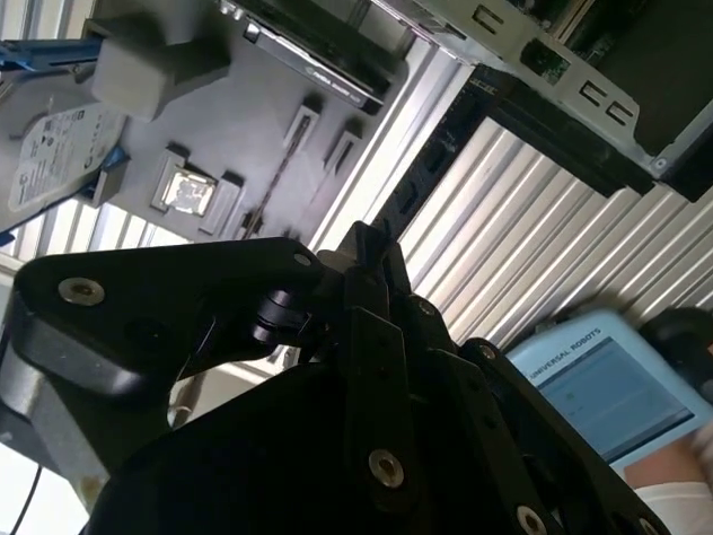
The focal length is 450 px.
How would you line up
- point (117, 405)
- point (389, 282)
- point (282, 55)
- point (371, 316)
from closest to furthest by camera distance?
point (117, 405) → point (371, 316) → point (389, 282) → point (282, 55)

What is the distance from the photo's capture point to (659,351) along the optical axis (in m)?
0.452

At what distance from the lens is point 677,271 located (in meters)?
0.419

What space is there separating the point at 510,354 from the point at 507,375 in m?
0.352

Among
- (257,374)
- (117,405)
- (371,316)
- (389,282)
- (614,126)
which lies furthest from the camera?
(257,374)

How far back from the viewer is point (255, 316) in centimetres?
10.4

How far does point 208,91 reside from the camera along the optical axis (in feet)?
1.077

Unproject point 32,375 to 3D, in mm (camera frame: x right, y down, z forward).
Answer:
(-49, 16, 67)

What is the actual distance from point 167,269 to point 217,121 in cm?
28.5

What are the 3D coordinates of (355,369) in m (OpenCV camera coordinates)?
(0.000, 0.018, 0.079)

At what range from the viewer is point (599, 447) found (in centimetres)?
49.1

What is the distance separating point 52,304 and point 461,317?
40.7 centimetres

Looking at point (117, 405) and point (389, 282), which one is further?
point (389, 282)

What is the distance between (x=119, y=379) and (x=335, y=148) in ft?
0.948

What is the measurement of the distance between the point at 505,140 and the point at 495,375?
0.293 meters

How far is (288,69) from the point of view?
0.322 m

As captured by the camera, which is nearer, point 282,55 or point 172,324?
point 172,324

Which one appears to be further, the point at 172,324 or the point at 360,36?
the point at 360,36

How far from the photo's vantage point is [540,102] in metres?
0.194

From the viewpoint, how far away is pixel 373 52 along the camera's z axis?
12.44 inches

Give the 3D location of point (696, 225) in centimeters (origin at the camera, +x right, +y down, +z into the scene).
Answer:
(30.3, -3.8, 39.3)

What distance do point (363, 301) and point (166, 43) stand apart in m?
0.299

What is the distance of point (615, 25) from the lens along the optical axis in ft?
0.997
